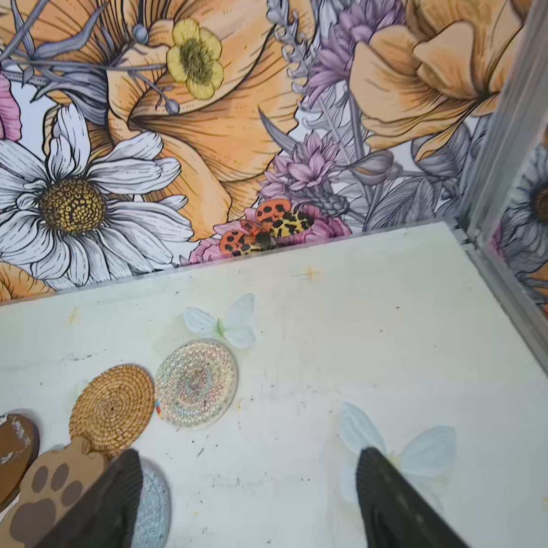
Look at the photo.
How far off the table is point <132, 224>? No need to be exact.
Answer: about 71 mm
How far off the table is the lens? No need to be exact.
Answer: about 336 mm
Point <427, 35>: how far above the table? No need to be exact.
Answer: about 212 mm
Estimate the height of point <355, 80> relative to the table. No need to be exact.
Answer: about 187 mm
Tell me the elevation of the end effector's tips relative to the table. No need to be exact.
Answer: about 233 mm
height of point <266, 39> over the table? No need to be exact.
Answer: about 245 mm
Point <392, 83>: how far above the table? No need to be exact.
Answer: about 175 mm
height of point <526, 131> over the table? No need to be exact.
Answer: about 115 mm
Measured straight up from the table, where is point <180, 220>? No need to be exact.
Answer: about 59 mm
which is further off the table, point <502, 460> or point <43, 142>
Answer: point <43, 142>
